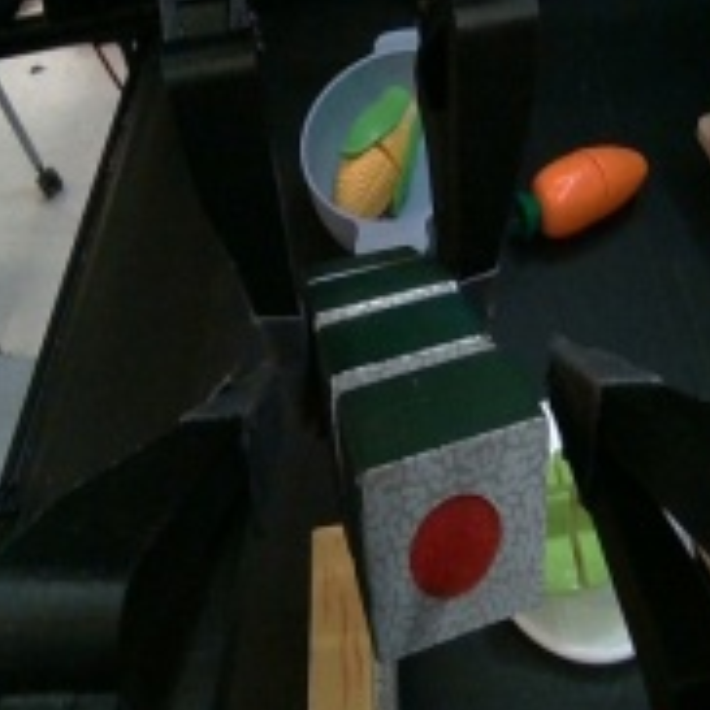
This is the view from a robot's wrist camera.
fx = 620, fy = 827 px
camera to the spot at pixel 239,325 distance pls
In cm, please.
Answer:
41.6 cm
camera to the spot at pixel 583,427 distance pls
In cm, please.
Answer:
12.7 cm
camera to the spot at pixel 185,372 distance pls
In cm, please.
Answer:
40.6 cm
